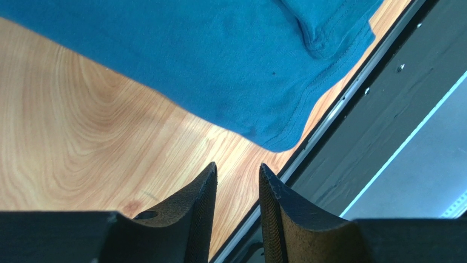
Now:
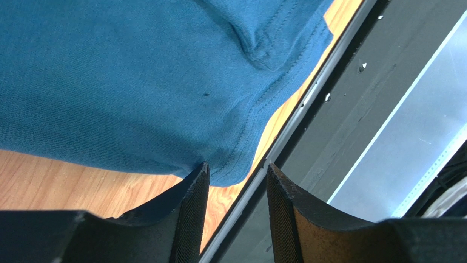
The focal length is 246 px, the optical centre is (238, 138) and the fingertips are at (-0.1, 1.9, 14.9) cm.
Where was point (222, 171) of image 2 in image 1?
[279, 136]
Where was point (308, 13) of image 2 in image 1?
[356, 18]
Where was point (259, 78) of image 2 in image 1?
[313, 65]
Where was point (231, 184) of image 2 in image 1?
[283, 150]
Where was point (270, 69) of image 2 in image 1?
[323, 57]
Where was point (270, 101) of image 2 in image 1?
[319, 85]
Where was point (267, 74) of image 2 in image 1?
[319, 62]
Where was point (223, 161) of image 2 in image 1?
[281, 128]
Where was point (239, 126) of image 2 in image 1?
[295, 101]
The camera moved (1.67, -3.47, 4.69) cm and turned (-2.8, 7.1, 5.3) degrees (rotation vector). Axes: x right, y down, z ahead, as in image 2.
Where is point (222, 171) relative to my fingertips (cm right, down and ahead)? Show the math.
In image 1: (279, 136)
Lens distortion: small
Corrected for the turn = (279, 136) rotated by (2.8, -7.1, -5.3) degrees = (247, 122)
Shift in y = 122 - 171 = -49 px
Pixels from centre = 122 - 138 = -16 px
Depth = (focal length * move down - pixels from centre * move ahead) / shift = (246 * (-3.47) - (-16) * 4.69) / (-49) = (-853.62 - (-75.04)) / (-49) = -778.58 / (-49) = 15.9 cm
Right of the camera = (x - centre x) * depth / focal length = (222 - 238) * 15.9 / 246 = -1.0 cm
Down from the camera = (y - centre y) * depth / focal length = (171 - 138) * 15.9 / 246 = 2.1 cm
Offset = (right, down, depth) - fingertips = (-1.0, 2.1, 15.9) - (-0.1, 1.9, 14.9) = (-0.9, 0.2, 1.0) cm
Between the fingers? yes
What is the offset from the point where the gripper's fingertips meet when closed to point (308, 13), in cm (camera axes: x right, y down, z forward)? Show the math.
In image 1: (356, 18)
Lens distortion: small, but the shift is too small to rely on once the turn is undone
Depth ≈ 13.0 cm
Right of the camera = (x - centre x) * depth / focal length = (308 - 238) * 13.0 / 246 = 3.7 cm
Down from the camera = (y - centre y) * depth / focal length = (13 - 138) * 13.0 / 246 = -6.6 cm
Offset = (right, down, depth) - fingertips = (3.7, -6.6, 13.0) - (-0.1, 1.9, 14.9) = (3.8, -8.5, -1.9) cm
Between the fingers? no
